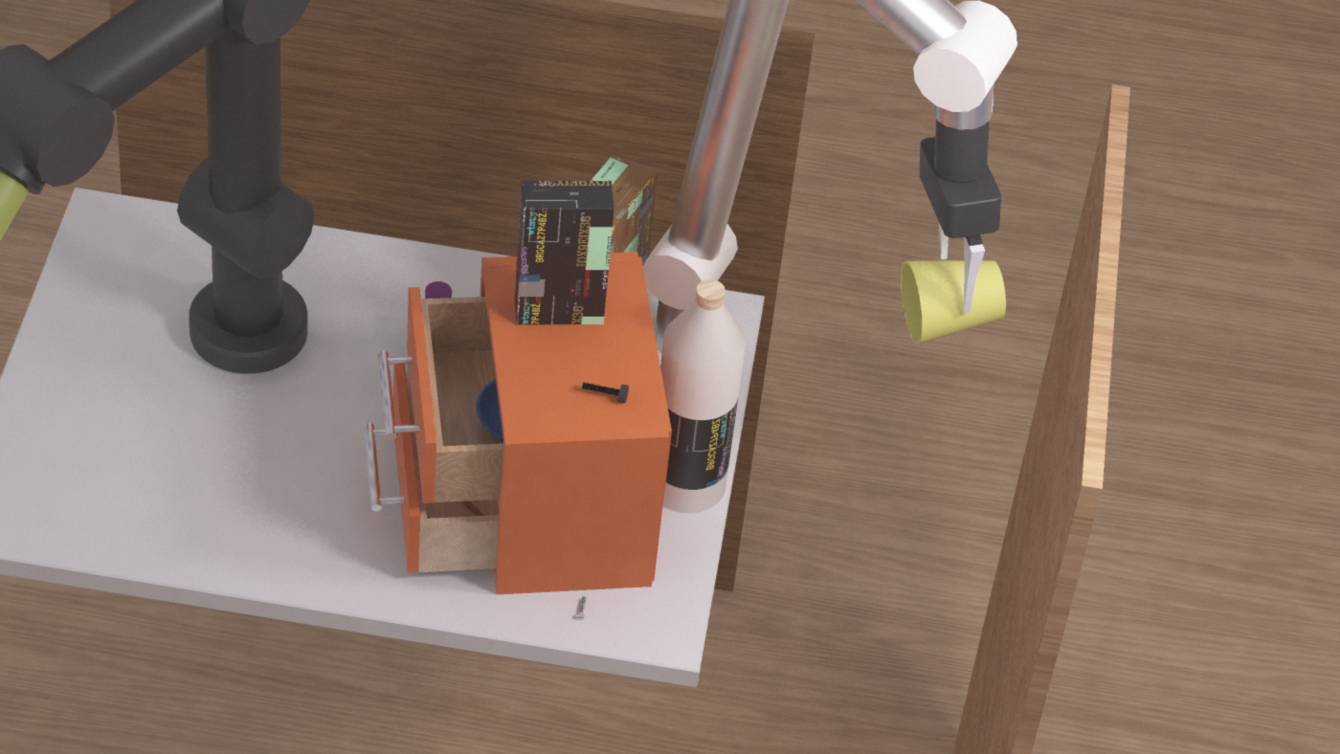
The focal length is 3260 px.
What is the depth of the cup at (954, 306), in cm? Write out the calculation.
Physical size ≈ 7.6 cm
Edges: (949, 261), (957, 332)
Size in the image = √((957 - 949)² + (332 - 261)²) = 71 px
Depth = focal length × physical size / size in the image = 3260 × 7.6 / 71 = 349.0 cm
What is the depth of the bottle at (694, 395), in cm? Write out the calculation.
Physical size ≈ 7.9 cm
Edges: (665, 392), (737, 400)
Size in the image = √((737 - 665)² + (400 - 392)²) = 72 px
Depth = focal length × physical size / size in the image = 3260 × 7.9 / 72 = 357.7 cm
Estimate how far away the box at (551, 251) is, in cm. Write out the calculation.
Physical size ≈ 9.5 cm
Edges: (518, 250), (609, 255)
Size in the image = √((609 - 518)² + (255 - 250)²) = 91 px
Depth = focal length × physical size / size in the image = 3260 × 9.5 / 91 = 340.3 cm
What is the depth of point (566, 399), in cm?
339.3
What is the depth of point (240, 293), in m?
3.653
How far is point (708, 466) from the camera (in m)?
3.571
